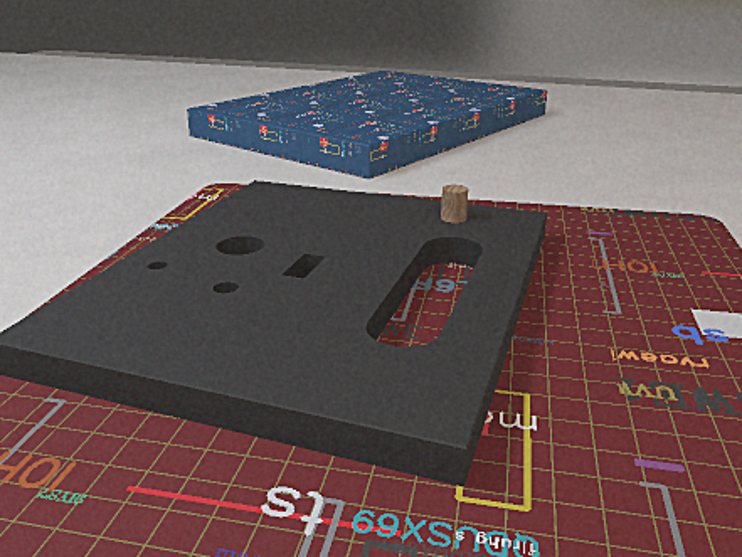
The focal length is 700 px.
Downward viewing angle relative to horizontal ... 25°
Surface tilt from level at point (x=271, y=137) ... 90°
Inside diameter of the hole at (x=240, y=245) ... 2.2cm
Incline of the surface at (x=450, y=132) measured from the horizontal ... 89°
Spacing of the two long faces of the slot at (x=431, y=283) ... 2.6cm
